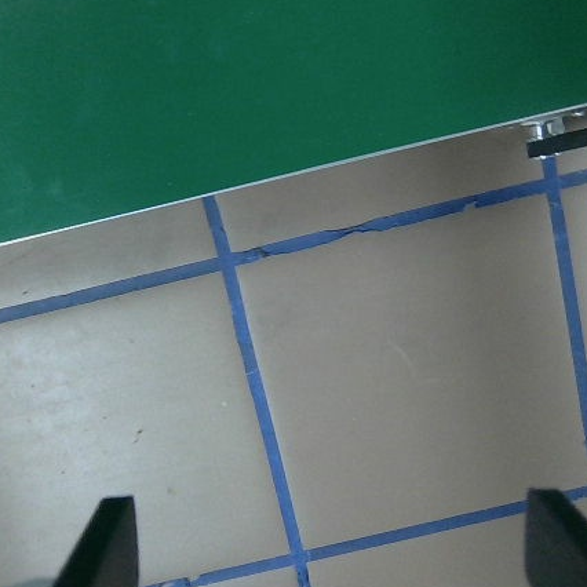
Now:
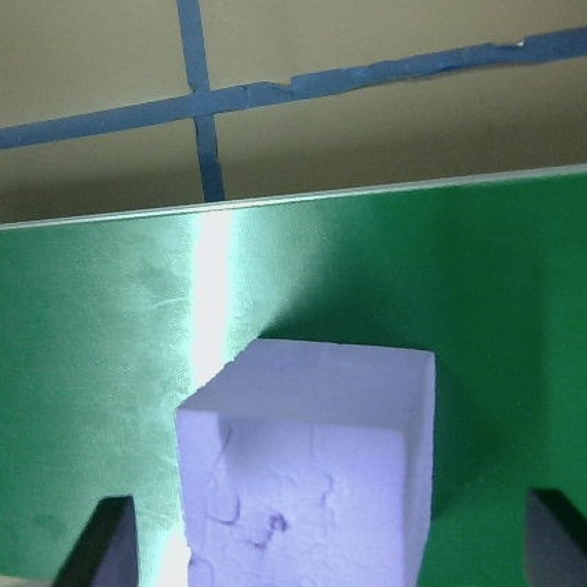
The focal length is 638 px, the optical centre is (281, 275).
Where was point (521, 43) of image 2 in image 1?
out of view
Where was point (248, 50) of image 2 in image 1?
out of view
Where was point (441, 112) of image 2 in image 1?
out of view
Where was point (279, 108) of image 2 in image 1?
out of view
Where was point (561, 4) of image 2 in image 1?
out of view
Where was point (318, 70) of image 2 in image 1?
out of view
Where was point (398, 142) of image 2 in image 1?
out of view
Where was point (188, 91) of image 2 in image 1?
out of view
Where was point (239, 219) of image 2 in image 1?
out of view
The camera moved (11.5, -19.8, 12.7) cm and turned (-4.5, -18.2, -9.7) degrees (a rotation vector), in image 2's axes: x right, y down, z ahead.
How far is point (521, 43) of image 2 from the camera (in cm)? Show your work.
Same point in image 1: out of view, so can't triangulate
Depth by eye: about 23.1 cm
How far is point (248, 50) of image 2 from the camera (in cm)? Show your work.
Same point in image 1: out of view, so can't triangulate
Depth by eye: about 26.4 cm
